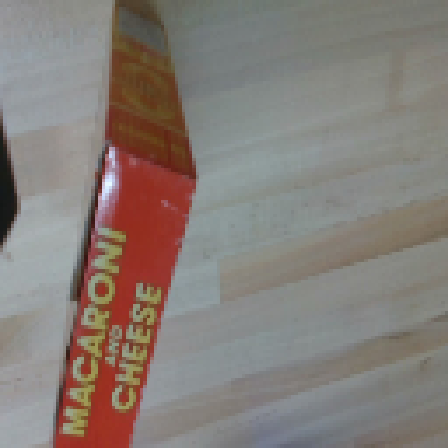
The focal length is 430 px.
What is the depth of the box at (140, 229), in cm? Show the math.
True size ≈ 3.4 cm
Opposite edges: (89, 222), (183, 236)
Size in the image = √((183 − 89)² + (236 − 222)²) = 95 px
Distance from the camera = focal length × true size / size in the image = 430 × 3.4 / 95 = 15.4 cm
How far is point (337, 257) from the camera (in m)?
0.408
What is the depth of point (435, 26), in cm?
34.3
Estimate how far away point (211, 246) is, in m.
0.372
